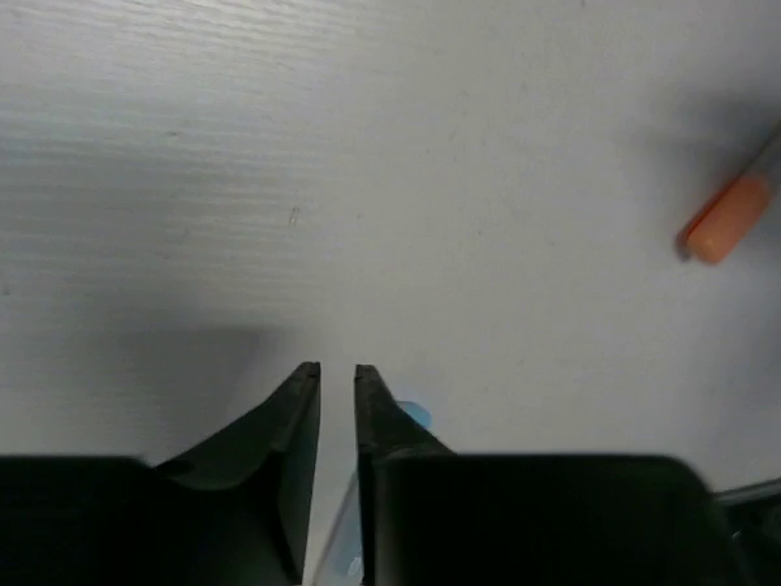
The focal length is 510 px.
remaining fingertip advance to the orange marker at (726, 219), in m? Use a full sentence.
Along the gripper's pointing direction, the orange marker at (726, 219) lies ahead of the fingertips by 0.123 meters.
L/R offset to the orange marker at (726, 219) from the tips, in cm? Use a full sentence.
Measured left/right from the fingertips, the orange marker at (726, 219) sits 19.5 centimeters right.
